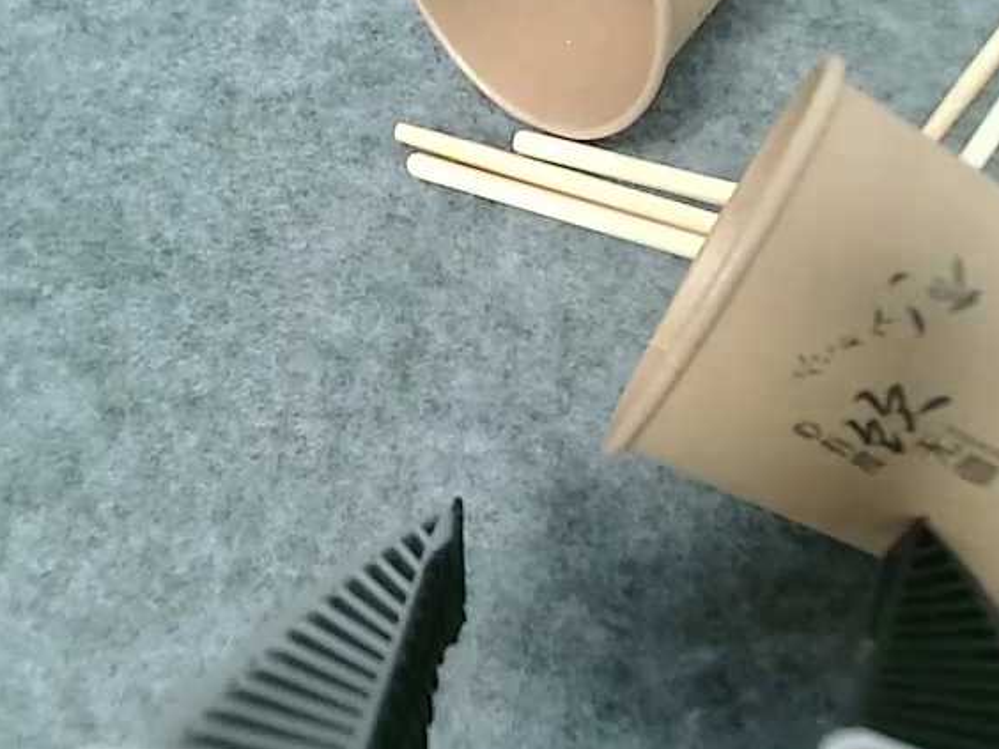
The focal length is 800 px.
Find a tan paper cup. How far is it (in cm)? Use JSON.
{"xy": [874, 355], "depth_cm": 9.4}
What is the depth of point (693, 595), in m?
0.15
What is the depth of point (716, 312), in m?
0.09
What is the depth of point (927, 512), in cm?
10.3
